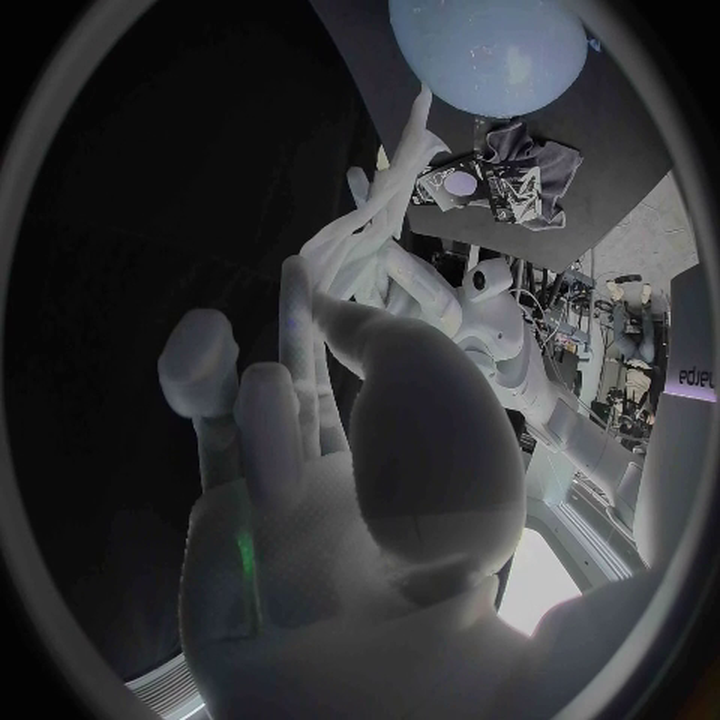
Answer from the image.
The depth of the spot at pixel (501,246) exceeds that of the spot at pixel (474,153) by twenty-seven centimetres.
The camera is separated from the spot at pixel (182,249) by thirty-one centimetres.
From the viewpoint of this photo, the spot at pixel (278,236) is fifty-four centimetres away.
